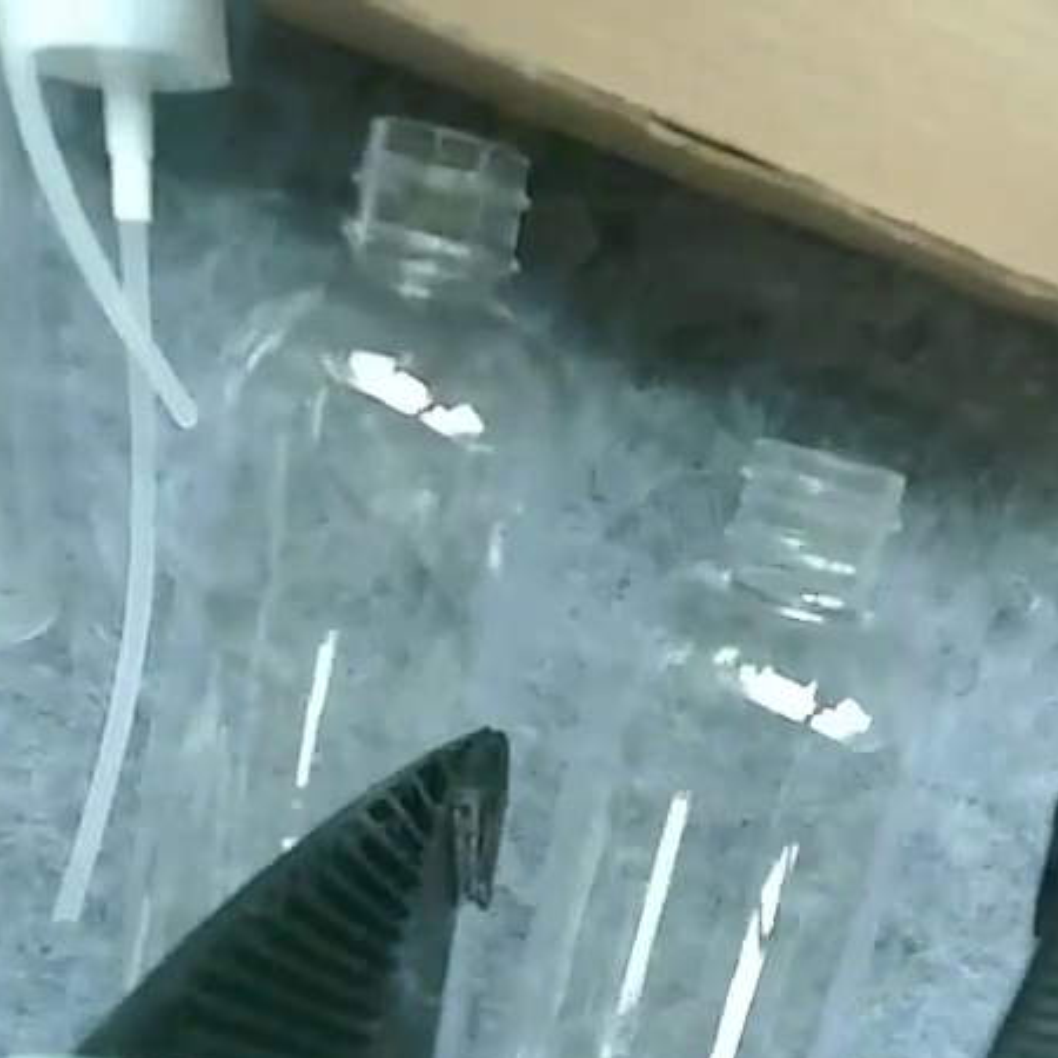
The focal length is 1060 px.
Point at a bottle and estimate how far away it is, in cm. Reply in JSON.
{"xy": [718, 864], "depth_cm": 15.3}
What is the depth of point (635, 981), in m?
0.157
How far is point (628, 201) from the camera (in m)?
0.135
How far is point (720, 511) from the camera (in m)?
0.142
